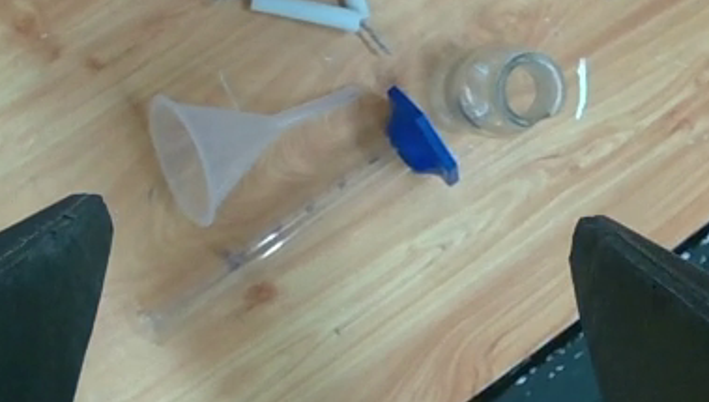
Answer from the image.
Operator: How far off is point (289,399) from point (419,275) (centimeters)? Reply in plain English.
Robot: The straight-line distance between point (419,275) and point (289,399) is 9.3 centimetres.
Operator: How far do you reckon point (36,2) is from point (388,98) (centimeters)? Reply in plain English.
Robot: In the real scene, point (36,2) and point (388,98) are separated by 17.6 centimetres, point to point.
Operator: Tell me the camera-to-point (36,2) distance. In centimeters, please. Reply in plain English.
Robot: The camera is separated from point (36,2) by 37.4 centimetres.
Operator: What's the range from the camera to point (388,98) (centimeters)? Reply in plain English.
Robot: Point (388,98) has a depth from the camera of 40.1 centimetres.
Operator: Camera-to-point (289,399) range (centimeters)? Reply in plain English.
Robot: In camera coordinates, point (289,399) has a depth of 43.0 centimetres.
